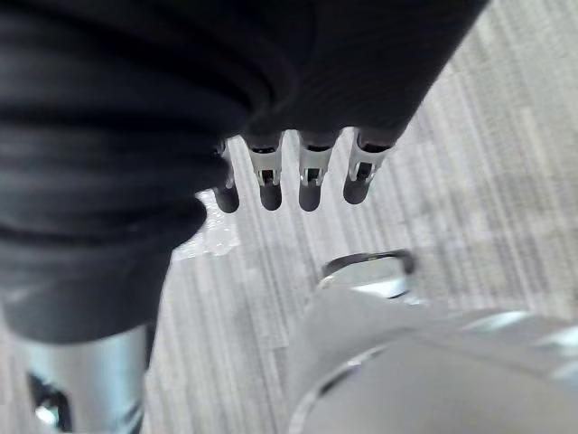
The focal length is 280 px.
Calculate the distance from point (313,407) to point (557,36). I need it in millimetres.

740 mm

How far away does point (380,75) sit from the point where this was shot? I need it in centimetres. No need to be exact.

7 cm

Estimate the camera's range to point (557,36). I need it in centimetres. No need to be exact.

49 cm

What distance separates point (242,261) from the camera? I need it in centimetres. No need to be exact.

68 cm

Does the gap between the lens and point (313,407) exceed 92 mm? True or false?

true

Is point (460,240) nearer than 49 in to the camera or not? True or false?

true

